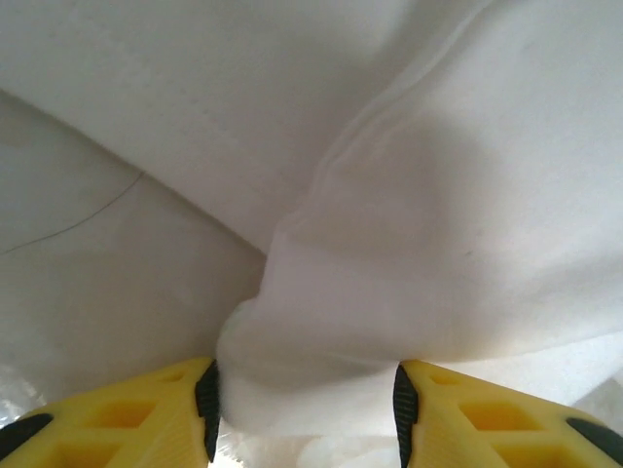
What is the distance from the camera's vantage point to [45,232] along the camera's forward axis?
7.8 cm

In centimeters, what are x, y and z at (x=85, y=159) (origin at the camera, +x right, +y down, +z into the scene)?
(-4.6, -1.6, 7.9)

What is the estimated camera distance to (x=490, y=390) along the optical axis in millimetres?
74

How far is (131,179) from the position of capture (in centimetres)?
8.3

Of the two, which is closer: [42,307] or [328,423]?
[42,307]

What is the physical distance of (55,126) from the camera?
0.248 ft

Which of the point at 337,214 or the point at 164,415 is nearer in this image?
the point at 164,415

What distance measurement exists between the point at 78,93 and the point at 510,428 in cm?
10.5

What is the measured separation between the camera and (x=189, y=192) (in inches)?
3.40

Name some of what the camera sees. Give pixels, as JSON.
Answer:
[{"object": "shirt", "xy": [389, 245]}]

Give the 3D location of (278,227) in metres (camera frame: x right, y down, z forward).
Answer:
(-0.006, -0.002, 0.091)

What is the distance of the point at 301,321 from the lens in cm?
9.2

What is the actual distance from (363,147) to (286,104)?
2.0 cm

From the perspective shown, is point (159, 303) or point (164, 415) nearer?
point (164, 415)

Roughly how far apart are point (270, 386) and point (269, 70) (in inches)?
2.98

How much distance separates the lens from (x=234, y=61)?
0.080m

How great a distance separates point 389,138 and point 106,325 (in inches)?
3.02

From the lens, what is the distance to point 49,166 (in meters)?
0.076
